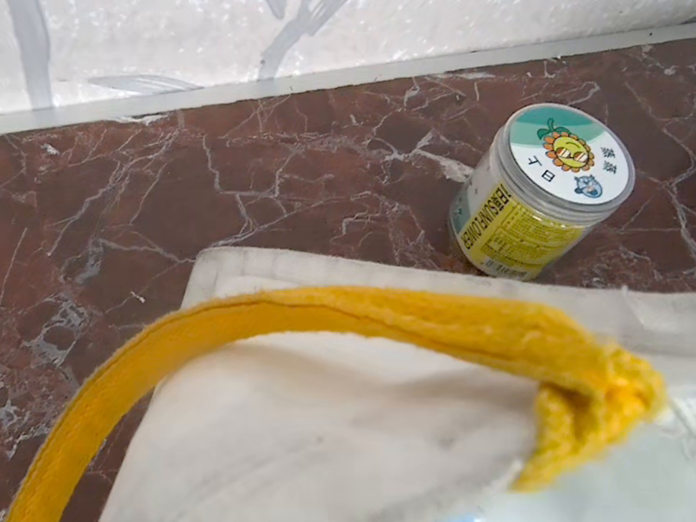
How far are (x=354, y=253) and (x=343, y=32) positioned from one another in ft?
0.681

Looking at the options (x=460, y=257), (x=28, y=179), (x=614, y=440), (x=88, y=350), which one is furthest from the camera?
(x=460, y=257)

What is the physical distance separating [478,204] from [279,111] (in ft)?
0.567

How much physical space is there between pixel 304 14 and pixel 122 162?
19.9 cm

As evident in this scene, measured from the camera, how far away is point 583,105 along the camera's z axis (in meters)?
0.602

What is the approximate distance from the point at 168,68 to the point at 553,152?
0.298m

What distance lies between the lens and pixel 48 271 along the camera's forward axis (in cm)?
36.7

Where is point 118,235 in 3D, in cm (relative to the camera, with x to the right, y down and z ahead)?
(-16.7, -1.8, 39.8)

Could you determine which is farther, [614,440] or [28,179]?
[28,179]

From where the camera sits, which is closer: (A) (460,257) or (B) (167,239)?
(B) (167,239)

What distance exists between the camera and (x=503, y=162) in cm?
42.2

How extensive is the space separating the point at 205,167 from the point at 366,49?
208mm

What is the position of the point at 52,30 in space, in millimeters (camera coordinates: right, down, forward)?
(-225, -167, 407)

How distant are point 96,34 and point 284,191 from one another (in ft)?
0.622

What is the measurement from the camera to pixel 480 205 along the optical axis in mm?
449

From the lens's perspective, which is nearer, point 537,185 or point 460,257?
point 537,185

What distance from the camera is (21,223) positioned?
378 millimetres

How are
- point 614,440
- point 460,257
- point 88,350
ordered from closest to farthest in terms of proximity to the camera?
point 614,440 < point 88,350 < point 460,257

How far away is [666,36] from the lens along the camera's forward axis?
0.696m

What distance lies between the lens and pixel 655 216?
0.555 m

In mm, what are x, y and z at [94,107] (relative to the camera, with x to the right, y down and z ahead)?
(-211, -122, 452)

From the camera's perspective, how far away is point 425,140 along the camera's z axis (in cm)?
52.9

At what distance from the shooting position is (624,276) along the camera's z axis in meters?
0.514
